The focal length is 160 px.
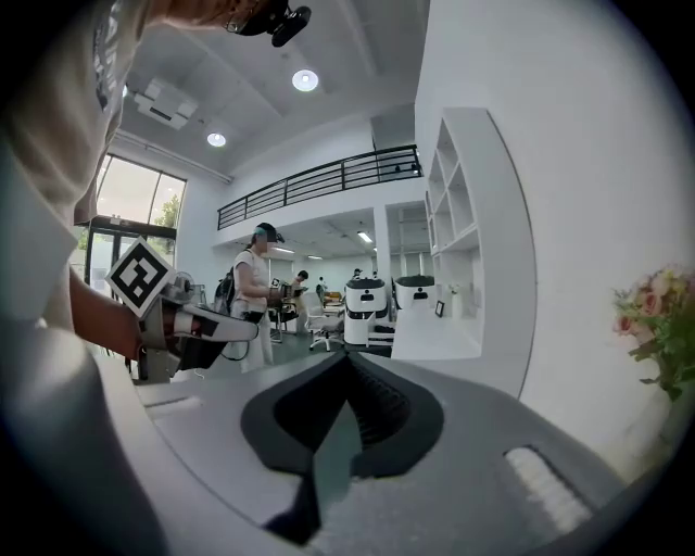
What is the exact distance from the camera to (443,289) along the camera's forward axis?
1.101m

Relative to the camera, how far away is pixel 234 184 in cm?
423.4

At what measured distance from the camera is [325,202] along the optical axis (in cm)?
310.0

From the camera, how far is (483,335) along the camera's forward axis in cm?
48.3

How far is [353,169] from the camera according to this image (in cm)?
303.8

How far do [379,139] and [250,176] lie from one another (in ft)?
12.114

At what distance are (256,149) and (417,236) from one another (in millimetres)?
5322

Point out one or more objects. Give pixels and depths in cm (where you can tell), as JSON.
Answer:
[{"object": "tall window", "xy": [152, 202]}, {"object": "black-railed balcony", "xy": [315, 180], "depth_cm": 329.1}]

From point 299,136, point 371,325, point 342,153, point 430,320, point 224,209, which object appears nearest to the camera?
point 430,320

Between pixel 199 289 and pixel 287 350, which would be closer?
pixel 287 350

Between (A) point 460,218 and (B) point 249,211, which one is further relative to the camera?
(B) point 249,211

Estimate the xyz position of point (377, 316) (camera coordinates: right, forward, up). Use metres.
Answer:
(0.365, 1.954, -0.540)

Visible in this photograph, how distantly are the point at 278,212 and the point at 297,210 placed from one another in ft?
1.714

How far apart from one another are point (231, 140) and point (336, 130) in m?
3.149

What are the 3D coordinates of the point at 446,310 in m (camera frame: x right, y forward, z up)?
(0.719, 1.070, -0.273)

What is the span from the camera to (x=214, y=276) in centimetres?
423.6

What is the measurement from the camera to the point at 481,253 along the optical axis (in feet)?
1.643

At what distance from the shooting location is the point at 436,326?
0.921 metres
